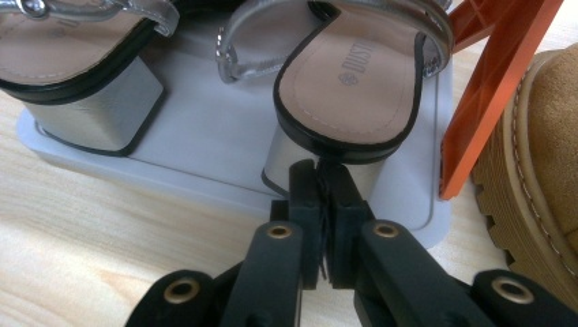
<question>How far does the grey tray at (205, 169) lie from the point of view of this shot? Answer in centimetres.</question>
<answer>15.2 cm</answer>
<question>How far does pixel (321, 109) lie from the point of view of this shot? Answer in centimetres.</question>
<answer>8.9 cm</answer>
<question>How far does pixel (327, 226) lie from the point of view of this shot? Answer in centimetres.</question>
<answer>7.9 cm</answer>
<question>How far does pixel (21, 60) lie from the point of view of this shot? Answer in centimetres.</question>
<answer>11.1 cm</answer>
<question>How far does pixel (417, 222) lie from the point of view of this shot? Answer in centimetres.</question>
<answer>14.5 cm</answer>
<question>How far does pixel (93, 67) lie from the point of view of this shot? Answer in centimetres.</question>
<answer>11.7 cm</answer>
